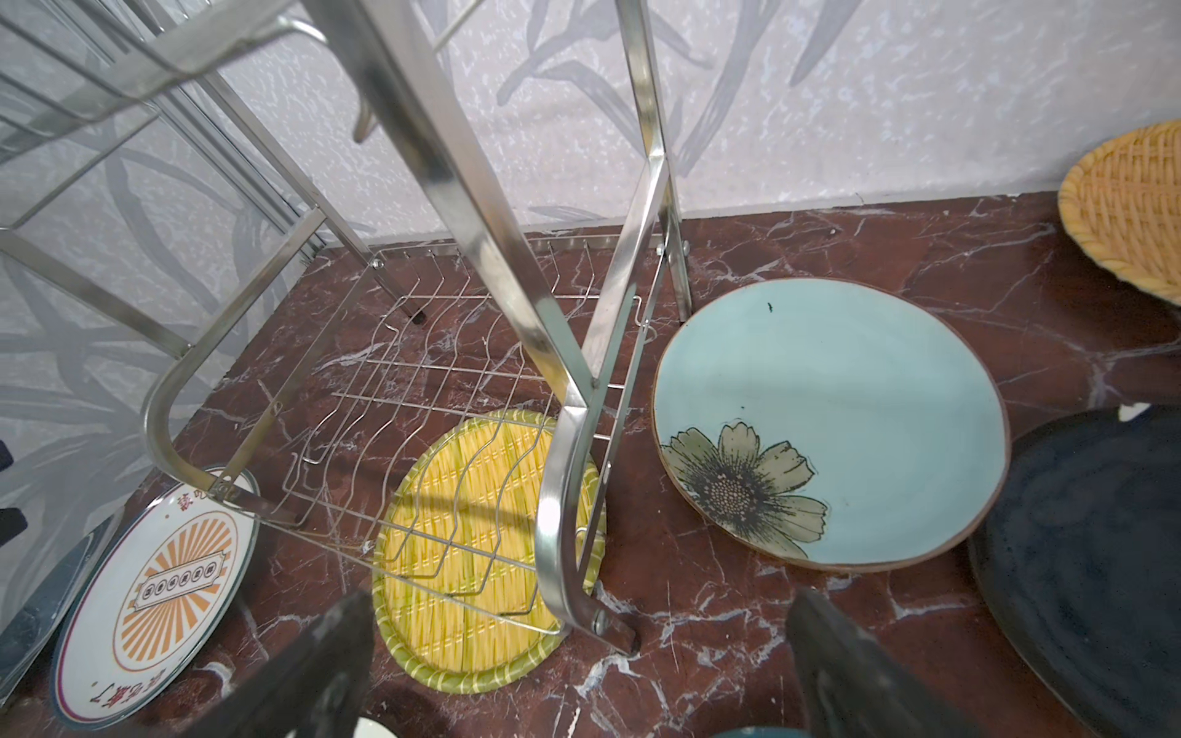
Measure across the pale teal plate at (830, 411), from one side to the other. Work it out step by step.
Real size ≈ 19.5 cm
Edge pixels: (823, 568), (838, 280)
Size in pixels = √((838 - 823)² + (568 - 280)²) = 288 px
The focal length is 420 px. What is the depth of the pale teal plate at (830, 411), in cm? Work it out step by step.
Depth = focal length · real size / size in pixels = 420 · 19.5 / 288 = 28.4 cm
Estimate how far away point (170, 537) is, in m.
0.42
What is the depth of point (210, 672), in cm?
32.9
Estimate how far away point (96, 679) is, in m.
0.34
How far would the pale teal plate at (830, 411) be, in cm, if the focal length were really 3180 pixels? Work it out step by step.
Depth = focal length · real size / size in pixels = 3180 · 19.5 / 288 = 215.3 cm
